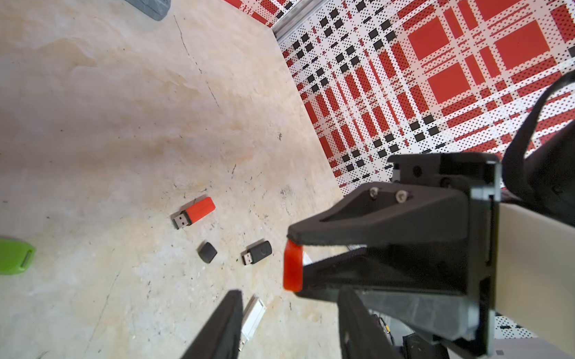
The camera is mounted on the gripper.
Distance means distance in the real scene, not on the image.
<question>Compute the norm of the vector from point (491, 293) to point (190, 86).</question>
<answer>Straight line: 37 cm.</answer>
<question>Quick check: how far is point (294, 158) from point (18, 91)?</question>
<answer>I'd say 40 cm.</answer>
<question>Point (115, 277) is how far from the camera?</question>
<answer>Approximately 20 cm.</answer>
<question>Under 10 cm from the camera, point (113, 269)?</question>
<answer>Nope.</answer>
